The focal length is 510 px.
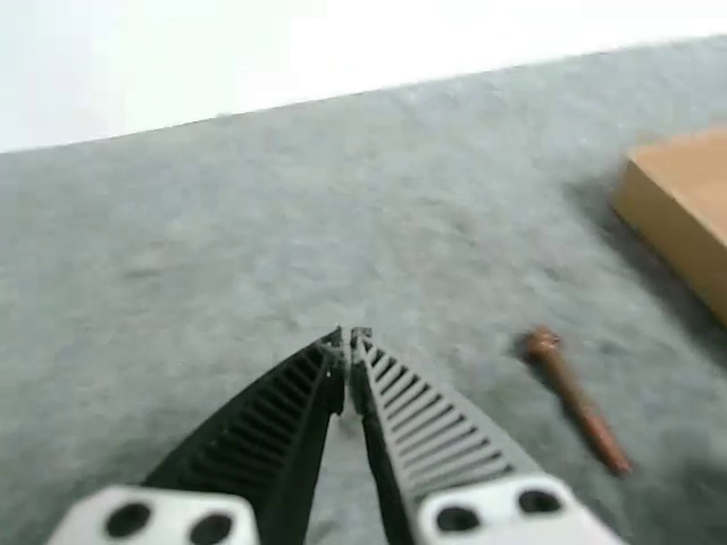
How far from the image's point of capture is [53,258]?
13.07 inches

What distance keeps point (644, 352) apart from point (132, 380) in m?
0.26

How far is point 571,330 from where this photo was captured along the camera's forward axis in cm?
26.7

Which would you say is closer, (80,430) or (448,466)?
(448,466)

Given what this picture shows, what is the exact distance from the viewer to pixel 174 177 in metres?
0.38

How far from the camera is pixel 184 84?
41.7 cm

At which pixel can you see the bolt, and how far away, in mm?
[574, 396], 235 mm

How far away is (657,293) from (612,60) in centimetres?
27.8

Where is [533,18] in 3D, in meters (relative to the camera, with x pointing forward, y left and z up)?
(0.440, -0.144, 0.215)

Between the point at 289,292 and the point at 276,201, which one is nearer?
the point at 289,292

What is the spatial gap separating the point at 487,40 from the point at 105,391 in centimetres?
39.8

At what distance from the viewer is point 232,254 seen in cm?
32.3

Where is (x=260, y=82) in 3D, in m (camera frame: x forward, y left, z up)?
(0.429, 0.087, 0.157)

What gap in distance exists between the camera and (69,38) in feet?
1.23

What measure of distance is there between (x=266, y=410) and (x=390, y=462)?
1.12 inches

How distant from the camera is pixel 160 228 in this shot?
0.34 metres

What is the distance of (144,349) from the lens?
0.911 ft
